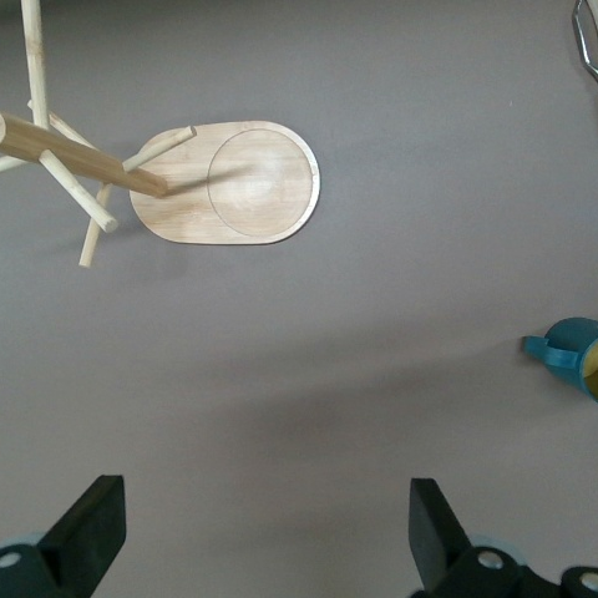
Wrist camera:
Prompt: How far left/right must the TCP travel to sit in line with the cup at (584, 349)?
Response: 11.2 inches to the right

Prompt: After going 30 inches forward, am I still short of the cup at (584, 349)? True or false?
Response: False

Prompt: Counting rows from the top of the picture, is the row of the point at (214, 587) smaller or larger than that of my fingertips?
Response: Larger

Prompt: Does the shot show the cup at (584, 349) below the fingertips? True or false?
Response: False

